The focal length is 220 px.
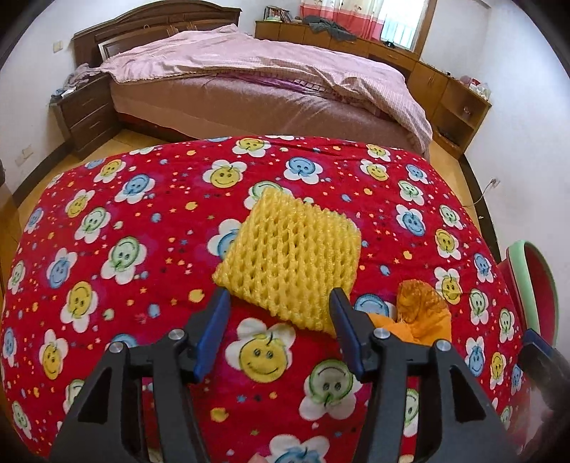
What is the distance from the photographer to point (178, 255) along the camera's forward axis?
5.34 inches

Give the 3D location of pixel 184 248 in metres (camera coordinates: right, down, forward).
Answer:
(-0.067, 0.009, 0.139)

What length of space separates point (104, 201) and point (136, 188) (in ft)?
0.12

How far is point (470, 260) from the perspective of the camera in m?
0.16

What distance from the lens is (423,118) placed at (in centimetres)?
56.3

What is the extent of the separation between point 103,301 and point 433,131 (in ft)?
9.31

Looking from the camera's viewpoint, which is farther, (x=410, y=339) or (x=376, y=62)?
(x=376, y=62)

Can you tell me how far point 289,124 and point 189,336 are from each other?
0.79 metres

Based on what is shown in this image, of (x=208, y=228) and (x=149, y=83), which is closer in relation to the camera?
(x=208, y=228)

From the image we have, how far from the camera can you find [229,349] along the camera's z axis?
0.11 m

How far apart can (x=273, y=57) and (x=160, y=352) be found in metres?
1.01

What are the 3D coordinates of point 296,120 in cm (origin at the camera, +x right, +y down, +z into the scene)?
(5.1, -40.7, 70.3)

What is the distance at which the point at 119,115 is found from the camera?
1.06 metres

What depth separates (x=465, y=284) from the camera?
0.15 metres

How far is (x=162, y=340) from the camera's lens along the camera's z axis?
68mm

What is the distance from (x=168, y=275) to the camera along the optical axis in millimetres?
126

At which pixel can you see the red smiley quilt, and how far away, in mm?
(135,221), 146 mm

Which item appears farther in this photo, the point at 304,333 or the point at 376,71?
the point at 376,71
